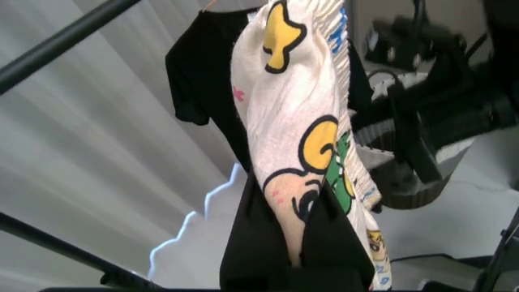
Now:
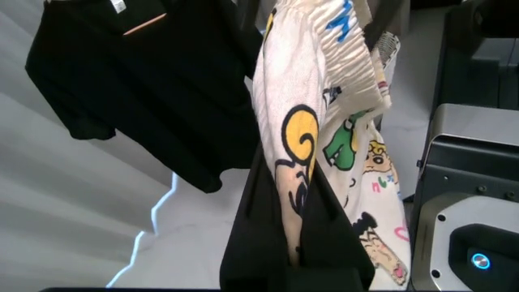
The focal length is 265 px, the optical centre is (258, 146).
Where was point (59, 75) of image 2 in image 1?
[186, 68]
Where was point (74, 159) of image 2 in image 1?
[160, 133]
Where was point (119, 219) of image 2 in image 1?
[178, 194]
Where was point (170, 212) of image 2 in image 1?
[220, 200]
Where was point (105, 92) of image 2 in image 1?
[215, 89]
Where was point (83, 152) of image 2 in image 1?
[168, 129]
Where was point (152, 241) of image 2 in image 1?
[199, 221]
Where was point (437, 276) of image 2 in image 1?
out of view
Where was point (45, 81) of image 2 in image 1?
[174, 70]
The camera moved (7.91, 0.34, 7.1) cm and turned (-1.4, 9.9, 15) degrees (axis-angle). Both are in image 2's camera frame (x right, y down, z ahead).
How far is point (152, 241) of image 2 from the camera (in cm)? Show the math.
Same point in image 1: (199, 221)
Lens distortion: small
With the camera's turn undone = (199, 221) rotated by (1.4, -9.9, -15) degrees = (172, 237)
Disparity in x = 172 - 152 = 20 px
Pixels from centre = 172 - 258 = -86 px
Depth = (focal length * move right - pixels from centre * move ahead) / disparity = (265 * 7.91 - (-86) * 7.1) / 20 = (2096.15 - (-610.6)) / 20 = 2706.75 / 20 = 135.3 cm
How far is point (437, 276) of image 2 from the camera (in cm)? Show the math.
Same point in image 1: out of view, so can't triangulate
Depth ~ 27.2 cm
